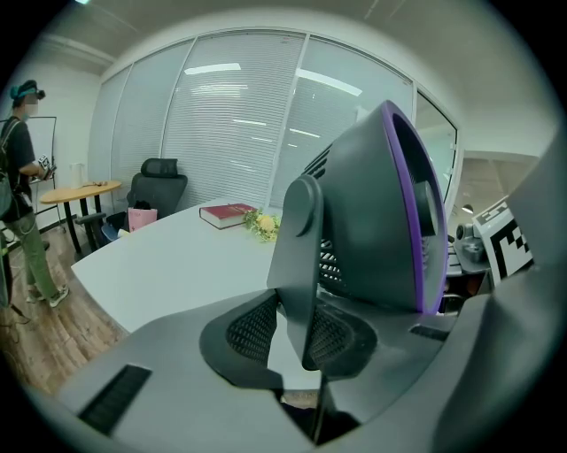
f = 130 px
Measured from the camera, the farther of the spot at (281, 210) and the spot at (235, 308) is the spot at (281, 210).
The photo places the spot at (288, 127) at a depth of 87.1 cm.
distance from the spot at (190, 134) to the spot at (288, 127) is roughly 82.7 cm
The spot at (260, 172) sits 98.3 cm from the camera.
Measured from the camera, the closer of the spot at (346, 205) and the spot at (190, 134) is the spot at (346, 205).
